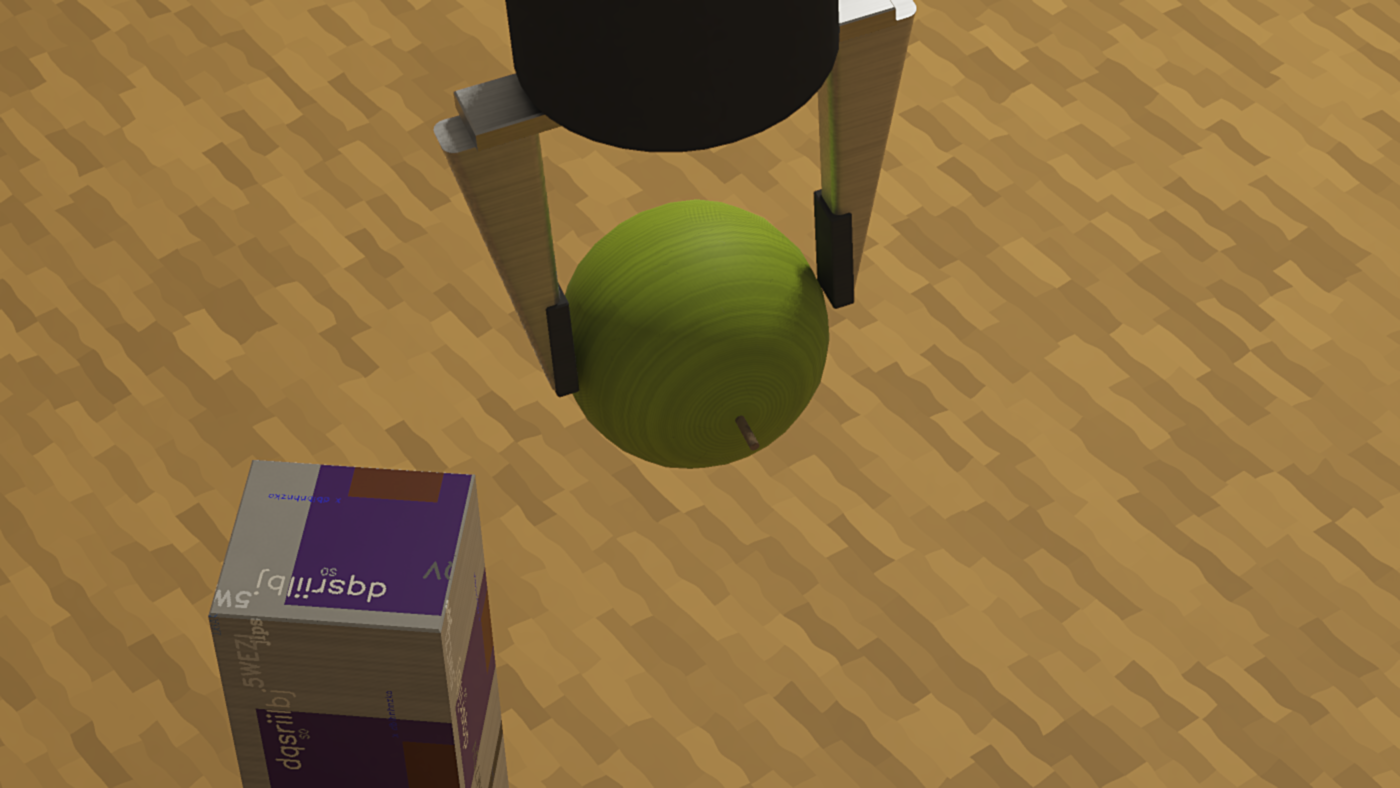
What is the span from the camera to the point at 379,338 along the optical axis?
1332 millimetres

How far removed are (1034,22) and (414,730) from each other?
575mm

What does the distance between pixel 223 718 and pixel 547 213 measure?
46.7 cm

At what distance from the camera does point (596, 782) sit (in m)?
1.172

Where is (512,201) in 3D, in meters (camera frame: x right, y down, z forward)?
(-0.044, -0.045, 0.772)

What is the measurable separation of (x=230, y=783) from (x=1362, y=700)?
16.14 inches

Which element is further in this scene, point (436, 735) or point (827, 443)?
point (827, 443)

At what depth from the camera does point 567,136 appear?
4.643 feet

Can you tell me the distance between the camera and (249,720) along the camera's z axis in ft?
3.336

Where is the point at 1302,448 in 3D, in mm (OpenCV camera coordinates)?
(235, 21, 1277)

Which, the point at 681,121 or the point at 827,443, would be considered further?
the point at 827,443

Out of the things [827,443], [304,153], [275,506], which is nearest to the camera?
[275,506]

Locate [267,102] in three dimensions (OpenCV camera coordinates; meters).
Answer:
(-0.189, -0.128, 1.436)

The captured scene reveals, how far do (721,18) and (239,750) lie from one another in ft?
1.312

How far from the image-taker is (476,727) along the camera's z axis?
3.459ft

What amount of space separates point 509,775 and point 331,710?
0.177 metres

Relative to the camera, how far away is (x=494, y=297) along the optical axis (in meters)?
1.347

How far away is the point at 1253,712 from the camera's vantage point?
1.187 metres

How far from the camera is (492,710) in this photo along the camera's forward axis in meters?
1.086

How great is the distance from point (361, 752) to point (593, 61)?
0.361m

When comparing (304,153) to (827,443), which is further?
(304,153)

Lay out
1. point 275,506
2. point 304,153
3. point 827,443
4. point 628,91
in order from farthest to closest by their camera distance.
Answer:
point 304,153
point 827,443
point 275,506
point 628,91

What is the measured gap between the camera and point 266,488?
1.017m
